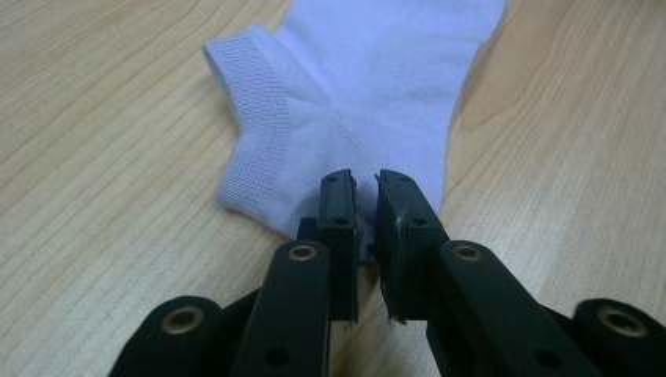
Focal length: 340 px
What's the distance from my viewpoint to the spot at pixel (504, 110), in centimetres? 14.0
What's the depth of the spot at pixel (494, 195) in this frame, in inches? 4.9
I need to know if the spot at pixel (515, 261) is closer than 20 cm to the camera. yes
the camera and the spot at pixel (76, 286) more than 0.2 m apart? no
